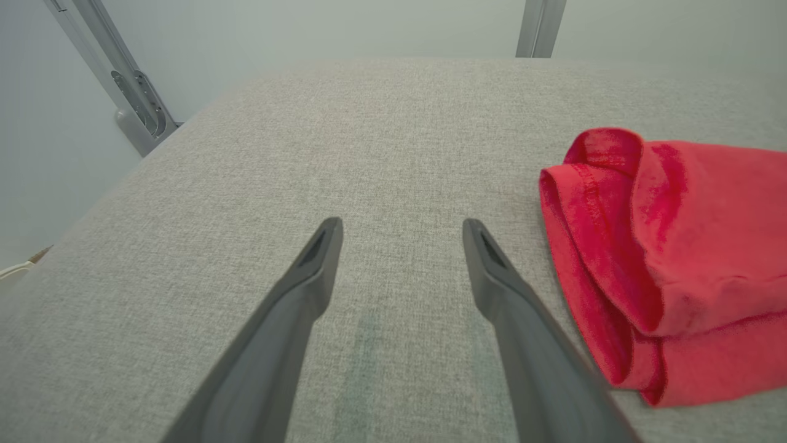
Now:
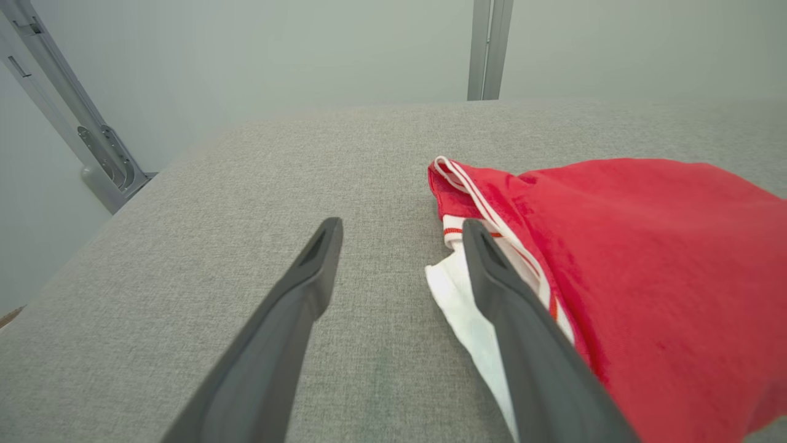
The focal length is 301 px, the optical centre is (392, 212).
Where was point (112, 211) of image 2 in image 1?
[145, 157]
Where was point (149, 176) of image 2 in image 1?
[178, 125]
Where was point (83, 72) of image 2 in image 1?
[116, 12]
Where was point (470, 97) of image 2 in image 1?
[519, 51]
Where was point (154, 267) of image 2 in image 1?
[197, 207]
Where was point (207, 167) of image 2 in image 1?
[246, 110]
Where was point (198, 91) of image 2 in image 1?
[230, 37]
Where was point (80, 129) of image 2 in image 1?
[114, 73]
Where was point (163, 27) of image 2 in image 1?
out of view
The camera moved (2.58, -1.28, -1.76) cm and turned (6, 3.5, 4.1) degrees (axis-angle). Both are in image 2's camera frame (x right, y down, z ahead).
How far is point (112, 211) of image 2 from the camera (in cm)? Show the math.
In image 1: (145, 157)
Lens distortion: too large to triangulate
Depth by eye ≈ 63.8 cm
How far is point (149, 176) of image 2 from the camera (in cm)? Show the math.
In image 1: (178, 125)
Lens distortion: small
Corrected for the turn = (178, 125) rotated by (-6, -3.5, -4.1) degrees = (150, 171)
Disparity in y = 171 − 176 = -5 px, too small to triangulate
Depth by eye ≈ 90.7 cm
